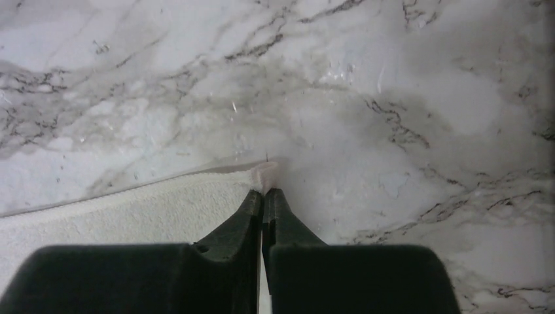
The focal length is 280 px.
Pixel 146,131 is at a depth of 148 millimetres.
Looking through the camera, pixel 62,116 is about 146 millimetres away.
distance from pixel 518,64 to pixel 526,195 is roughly 71 millimetres
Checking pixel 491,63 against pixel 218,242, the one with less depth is pixel 218,242.
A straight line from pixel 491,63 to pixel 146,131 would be 180 millimetres long.
